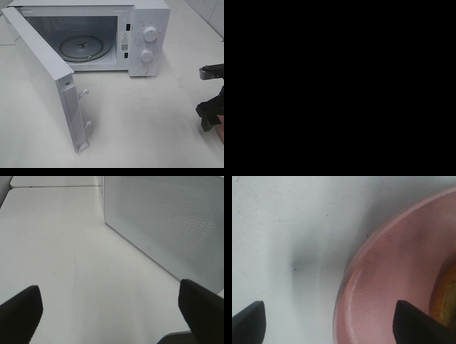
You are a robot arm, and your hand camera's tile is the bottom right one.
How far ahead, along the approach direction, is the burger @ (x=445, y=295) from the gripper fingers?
0.030 meters
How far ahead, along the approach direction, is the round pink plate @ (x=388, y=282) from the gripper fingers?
0.048 meters
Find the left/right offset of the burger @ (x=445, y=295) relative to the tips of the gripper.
right 0.088 meters
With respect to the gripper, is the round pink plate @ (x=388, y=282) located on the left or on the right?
right
